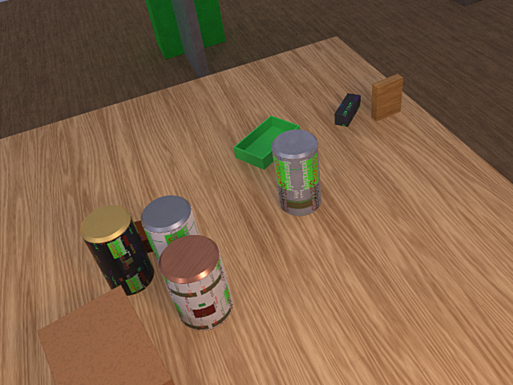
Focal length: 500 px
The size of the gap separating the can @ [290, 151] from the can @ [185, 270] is 0.159 metres.
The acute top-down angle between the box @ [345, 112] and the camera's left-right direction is 63 deg.
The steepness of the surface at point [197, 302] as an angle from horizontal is 90 deg.
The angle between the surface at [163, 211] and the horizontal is 0 deg.
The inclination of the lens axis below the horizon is 43 deg.
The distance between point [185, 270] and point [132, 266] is 0.119 metres.
